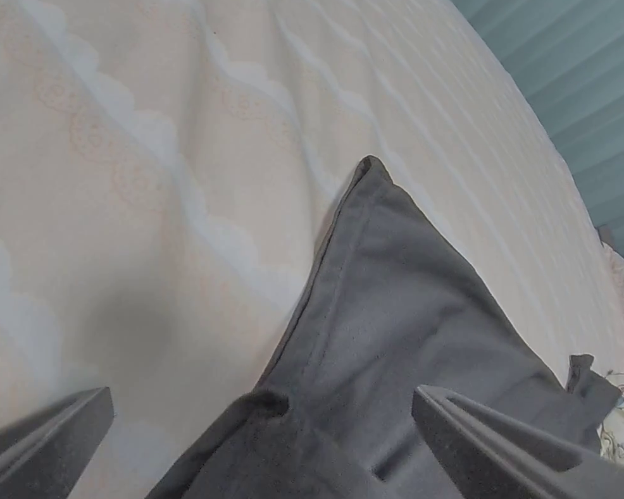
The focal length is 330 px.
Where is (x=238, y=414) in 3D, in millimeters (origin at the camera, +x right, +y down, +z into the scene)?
(-24, 58, 105)

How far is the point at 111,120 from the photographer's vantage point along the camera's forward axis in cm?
10.9

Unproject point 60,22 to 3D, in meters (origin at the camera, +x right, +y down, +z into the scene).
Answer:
(-0.113, -0.107, 0.104)

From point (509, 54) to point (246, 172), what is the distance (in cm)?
150.0

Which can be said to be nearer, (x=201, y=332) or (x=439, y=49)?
(x=201, y=332)

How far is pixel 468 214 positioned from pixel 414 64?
18.7cm

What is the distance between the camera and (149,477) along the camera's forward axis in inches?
3.28

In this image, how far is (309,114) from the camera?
0.18 metres

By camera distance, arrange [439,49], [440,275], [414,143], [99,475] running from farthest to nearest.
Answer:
[439,49]
[414,143]
[440,275]
[99,475]

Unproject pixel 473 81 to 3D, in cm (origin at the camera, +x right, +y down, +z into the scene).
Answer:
(28.4, -28.0, 50.3)

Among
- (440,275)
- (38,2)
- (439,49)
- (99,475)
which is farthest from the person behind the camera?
(439,49)

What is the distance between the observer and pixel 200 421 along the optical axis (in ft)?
0.33

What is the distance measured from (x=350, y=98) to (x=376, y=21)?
190mm

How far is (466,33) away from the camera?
0.72m

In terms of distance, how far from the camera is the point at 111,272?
94 millimetres

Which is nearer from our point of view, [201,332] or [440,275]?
[201,332]

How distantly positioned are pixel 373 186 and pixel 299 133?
0.05m

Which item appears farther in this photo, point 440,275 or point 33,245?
point 440,275

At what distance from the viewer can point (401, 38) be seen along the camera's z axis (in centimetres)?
35.3

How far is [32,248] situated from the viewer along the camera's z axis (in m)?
0.08

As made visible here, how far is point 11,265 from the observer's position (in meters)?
0.07

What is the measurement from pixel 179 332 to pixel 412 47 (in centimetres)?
41.8

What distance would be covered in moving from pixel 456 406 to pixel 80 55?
0.625ft
